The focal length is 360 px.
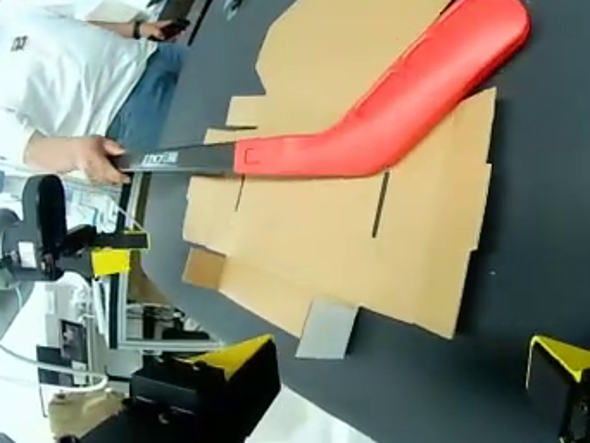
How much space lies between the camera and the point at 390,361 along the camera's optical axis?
0.210 meters

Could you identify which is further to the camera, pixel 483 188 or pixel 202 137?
pixel 202 137

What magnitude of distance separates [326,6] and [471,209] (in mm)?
291

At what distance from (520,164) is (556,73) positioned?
0.192 ft

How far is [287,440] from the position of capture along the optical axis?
4.753ft

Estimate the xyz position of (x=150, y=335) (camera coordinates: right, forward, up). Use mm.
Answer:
(-1384, 3071, -1021)

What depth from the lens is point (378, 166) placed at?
234mm

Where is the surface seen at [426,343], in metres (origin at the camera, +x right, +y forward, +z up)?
(0.073, 0.192, -0.072)

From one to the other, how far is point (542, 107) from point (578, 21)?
63mm

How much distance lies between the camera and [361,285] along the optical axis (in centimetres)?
23.7

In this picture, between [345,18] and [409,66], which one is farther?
[345,18]

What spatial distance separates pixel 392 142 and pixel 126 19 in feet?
11.518

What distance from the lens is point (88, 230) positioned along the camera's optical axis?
1.290 ft

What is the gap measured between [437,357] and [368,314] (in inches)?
2.28

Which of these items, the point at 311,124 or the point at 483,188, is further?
the point at 311,124

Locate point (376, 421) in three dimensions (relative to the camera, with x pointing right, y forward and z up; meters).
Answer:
(0.046, 0.211, -0.133)

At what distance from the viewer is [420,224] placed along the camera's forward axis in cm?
20.6

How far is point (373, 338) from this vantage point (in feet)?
0.734

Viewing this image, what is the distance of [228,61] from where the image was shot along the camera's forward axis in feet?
1.796

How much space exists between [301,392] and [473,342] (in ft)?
0.521

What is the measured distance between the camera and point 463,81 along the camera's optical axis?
0.182m

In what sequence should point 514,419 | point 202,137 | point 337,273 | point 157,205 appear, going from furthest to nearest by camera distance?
point 157,205, point 202,137, point 337,273, point 514,419

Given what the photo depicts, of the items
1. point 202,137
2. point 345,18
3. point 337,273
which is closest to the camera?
point 337,273
